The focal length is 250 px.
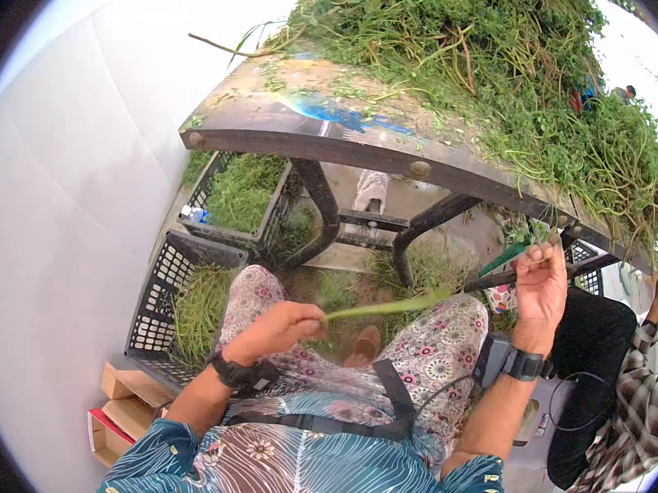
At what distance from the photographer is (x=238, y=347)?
28.1 centimetres

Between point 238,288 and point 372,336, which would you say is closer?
point 238,288

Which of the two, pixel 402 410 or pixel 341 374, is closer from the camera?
pixel 402 410

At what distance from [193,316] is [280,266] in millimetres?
397

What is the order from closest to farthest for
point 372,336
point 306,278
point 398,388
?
point 398,388, point 372,336, point 306,278

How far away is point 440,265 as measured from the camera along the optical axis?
1.040 m

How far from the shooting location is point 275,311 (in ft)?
1.029

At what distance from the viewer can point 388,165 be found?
0.329 m

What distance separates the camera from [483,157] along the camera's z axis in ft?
1.032

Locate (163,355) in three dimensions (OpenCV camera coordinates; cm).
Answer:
(-64.8, 41.1, 75.8)

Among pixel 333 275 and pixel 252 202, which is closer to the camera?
pixel 252 202

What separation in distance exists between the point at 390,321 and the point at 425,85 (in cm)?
81.5

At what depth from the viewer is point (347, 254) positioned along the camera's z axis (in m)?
0.998

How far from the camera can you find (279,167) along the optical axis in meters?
0.956

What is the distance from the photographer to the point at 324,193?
1.782 feet

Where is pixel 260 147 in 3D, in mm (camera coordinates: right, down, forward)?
(-100, -143, 337)

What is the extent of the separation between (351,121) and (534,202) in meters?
0.321

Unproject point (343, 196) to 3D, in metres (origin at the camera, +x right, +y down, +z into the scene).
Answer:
(0.070, -0.248, 1.249)

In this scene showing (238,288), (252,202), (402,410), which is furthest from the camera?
(252,202)

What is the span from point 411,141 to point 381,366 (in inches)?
13.89

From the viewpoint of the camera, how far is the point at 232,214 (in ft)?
2.619

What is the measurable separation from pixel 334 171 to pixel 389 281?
591mm

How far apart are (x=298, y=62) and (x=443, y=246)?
0.991m
